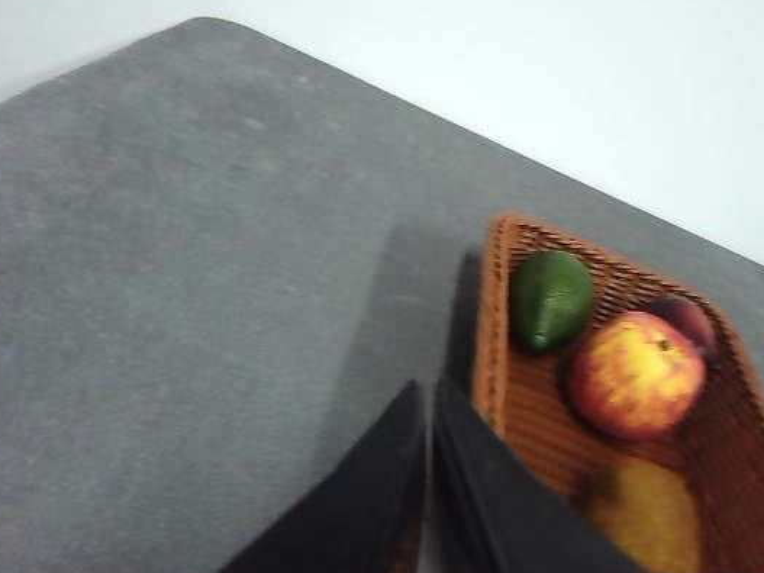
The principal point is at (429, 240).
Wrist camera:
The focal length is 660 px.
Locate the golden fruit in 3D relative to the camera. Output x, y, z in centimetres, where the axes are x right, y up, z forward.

9.7, -12.4, 30.0

